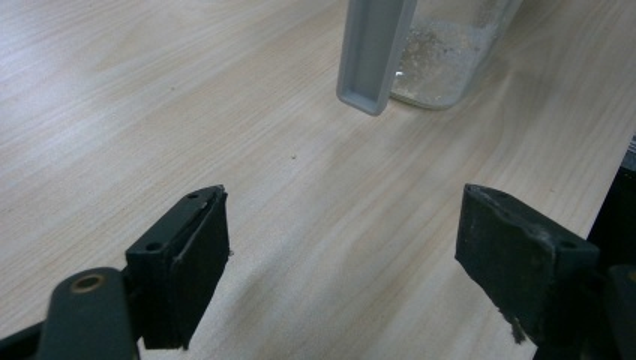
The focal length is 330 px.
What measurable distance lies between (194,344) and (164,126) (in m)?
0.104

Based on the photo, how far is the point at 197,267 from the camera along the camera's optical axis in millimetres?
73

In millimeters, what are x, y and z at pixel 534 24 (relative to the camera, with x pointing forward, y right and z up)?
(223, 149, 107)

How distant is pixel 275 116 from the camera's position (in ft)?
0.552

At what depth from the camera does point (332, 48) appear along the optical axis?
201 millimetres

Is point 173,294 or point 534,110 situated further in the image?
point 534,110

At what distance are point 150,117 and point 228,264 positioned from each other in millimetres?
92

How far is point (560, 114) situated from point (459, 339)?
0.138 meters

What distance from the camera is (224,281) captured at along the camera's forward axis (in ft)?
0.396

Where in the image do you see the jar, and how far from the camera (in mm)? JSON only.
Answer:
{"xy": [450, 51], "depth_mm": 145}

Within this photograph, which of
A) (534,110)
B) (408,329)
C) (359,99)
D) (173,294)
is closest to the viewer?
(173,294)

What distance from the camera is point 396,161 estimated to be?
15.4 centimetres

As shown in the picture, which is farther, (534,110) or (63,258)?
(534,110)

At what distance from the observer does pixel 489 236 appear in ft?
0.267

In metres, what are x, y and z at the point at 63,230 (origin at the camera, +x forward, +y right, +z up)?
(0.130, -0.102, -0.020)

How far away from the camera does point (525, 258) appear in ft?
0.229

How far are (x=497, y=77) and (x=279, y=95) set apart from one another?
5.02 inches

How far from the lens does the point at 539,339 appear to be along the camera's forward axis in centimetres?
6.7
